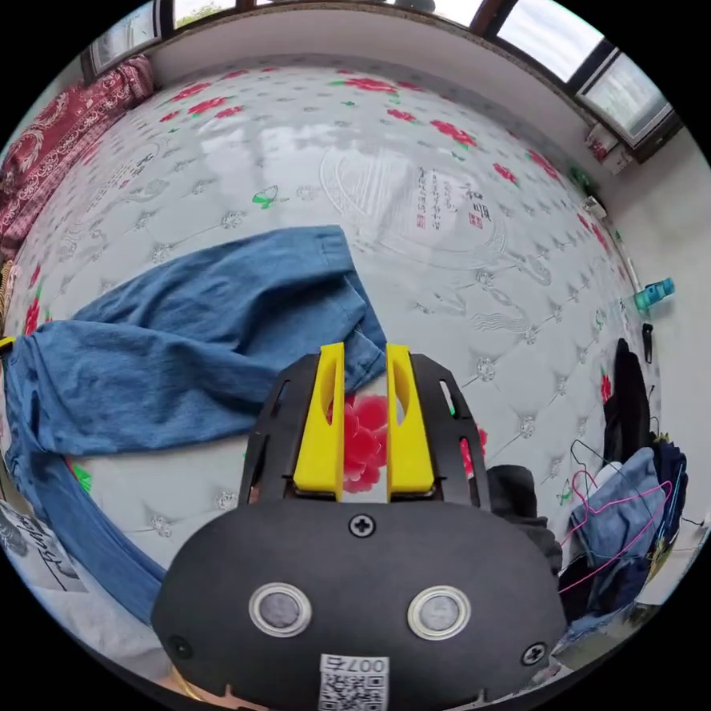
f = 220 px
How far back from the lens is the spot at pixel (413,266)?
230mm.
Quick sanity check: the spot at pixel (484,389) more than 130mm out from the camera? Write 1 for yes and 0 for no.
1
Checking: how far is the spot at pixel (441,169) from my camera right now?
279mm.
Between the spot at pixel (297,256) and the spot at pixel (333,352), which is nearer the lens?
The spot at pixel (333,352).
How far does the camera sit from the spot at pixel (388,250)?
229mm.
